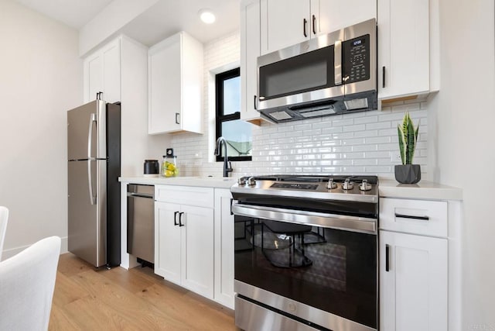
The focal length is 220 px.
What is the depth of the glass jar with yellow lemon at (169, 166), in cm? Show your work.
Edges: (169, 156), (169, 176)
True span ≈ 23.7 cm
Span in the image = 176 − 156 = 20 px
Distance from the camera = focal length × true span / span in the image = 220 × 23.7 / 20 = 260.7 cm
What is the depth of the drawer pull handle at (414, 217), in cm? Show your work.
Edges: (394, 215), (429, 218)
True span ≈ 15.7 cm
Span in the image = √((429 − 394)² + (218 − 215)²) = 35 px
Distance from the camera = focal length × true span / span in the image = 220 × 15.7 / 35 = 98.7 cm
